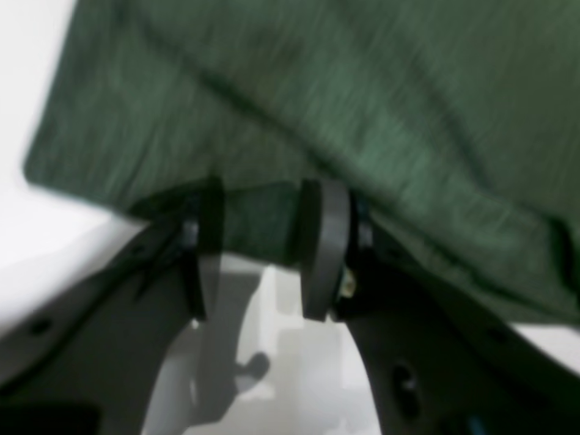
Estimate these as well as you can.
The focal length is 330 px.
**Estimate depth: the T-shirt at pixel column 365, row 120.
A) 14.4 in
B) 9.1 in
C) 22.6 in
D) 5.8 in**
D)

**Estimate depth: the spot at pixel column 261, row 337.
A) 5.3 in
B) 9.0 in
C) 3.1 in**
A)

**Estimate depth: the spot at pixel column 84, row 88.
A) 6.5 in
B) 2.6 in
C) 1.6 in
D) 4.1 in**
D)

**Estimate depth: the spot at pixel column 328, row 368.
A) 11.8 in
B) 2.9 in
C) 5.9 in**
C)

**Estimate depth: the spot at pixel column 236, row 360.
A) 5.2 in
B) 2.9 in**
A)

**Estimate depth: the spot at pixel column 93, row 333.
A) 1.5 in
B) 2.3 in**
B)

